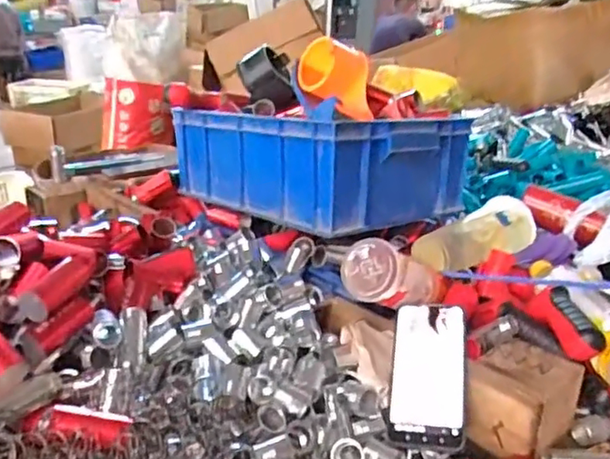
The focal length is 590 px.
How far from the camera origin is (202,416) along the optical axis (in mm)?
525

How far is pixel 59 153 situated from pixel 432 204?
73.6cm

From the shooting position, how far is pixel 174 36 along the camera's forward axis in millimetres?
2645

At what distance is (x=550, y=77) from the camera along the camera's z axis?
1.909 m

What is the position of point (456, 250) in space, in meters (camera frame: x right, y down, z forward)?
(0.200, 0.027, 0.777)

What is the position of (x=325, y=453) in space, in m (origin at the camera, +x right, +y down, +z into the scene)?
(0.019, 0.210, 0.551)

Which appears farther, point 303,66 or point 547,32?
point 547,32

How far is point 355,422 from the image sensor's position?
0.600 metres

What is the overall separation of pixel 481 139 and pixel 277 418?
105.3 cm

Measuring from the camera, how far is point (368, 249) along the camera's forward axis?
630 mm

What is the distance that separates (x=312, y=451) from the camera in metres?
0.553

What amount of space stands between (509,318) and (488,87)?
5.679 feet

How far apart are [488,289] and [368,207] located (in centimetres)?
18.5

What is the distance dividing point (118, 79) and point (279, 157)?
2145 millimetres

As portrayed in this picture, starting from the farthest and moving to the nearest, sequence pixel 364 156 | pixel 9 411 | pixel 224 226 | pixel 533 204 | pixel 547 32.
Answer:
pixel 547 32 > pixel 533 204 > pixel 224 226 > pixel 364 156 > pixel 9 411

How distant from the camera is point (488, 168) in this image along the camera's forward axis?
127.5cm

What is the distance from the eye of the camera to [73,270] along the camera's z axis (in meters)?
0.560

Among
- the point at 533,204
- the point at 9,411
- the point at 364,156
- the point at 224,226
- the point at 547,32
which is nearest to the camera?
the point at 9,411

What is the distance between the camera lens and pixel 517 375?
612 mm

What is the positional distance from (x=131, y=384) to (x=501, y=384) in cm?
35.7

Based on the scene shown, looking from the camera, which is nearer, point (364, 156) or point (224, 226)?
point (364, 156)

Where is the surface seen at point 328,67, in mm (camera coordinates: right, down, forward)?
(30, -209, 757)

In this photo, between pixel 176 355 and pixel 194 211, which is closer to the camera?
pixel 176 355
